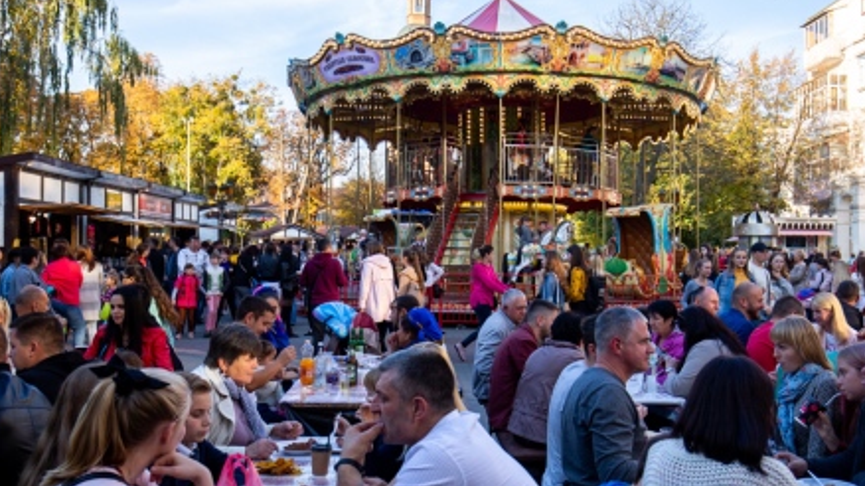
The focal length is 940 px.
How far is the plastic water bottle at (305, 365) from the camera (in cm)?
721.9
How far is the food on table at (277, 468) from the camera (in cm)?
451.2
